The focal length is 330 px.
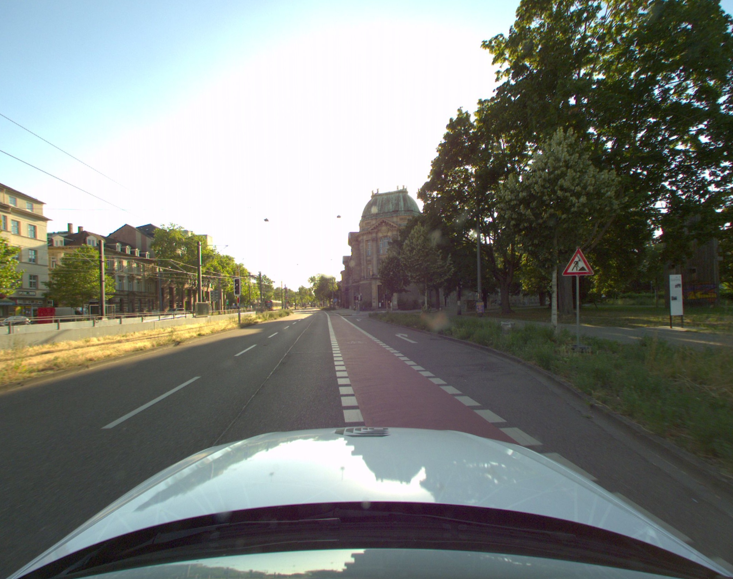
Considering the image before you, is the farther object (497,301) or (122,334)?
(497,301)

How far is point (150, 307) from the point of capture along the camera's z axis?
75374mm

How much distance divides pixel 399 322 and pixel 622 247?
16.3m

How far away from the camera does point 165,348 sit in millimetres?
11417

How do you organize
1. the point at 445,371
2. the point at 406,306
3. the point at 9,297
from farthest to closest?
the point at 406,306
the point at 9,297
the point at 445,371

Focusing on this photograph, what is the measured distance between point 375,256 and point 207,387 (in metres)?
66.0

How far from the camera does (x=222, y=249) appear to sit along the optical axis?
28440mm

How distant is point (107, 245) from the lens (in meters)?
63.8

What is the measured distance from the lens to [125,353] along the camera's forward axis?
9.49 meters

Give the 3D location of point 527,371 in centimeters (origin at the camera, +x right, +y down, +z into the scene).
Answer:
(362, 184, 741)

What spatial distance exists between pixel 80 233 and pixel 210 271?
24582 millimetres

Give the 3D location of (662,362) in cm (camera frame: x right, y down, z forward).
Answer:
(534, 131, 603)

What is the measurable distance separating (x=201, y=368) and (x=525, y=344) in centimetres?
884

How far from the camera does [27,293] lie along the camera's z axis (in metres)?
42.0

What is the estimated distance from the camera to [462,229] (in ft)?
89.2

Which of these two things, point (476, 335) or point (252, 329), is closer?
point (476, 335)

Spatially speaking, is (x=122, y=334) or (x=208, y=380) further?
(x=122, y=334)

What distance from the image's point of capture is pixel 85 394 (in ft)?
17.7

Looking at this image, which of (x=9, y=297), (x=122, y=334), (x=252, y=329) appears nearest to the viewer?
(x=122, y=334)

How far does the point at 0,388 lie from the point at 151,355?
13.9ft

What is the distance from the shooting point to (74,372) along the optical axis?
721 centimetres

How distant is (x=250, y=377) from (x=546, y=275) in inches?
378

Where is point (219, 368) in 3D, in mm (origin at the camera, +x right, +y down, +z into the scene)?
(-3518, 1883, 7663)
